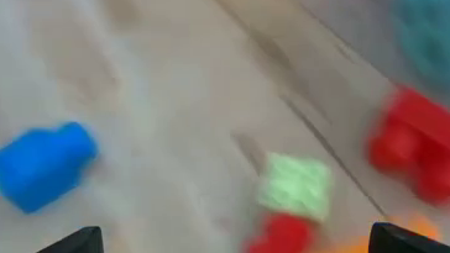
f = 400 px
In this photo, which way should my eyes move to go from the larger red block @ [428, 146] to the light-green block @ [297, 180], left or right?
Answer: Left
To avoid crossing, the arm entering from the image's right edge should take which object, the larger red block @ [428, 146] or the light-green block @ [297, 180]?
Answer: The larger red block
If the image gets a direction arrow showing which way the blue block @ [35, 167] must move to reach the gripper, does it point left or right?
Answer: Right
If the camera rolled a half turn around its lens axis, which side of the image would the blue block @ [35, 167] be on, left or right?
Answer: Right
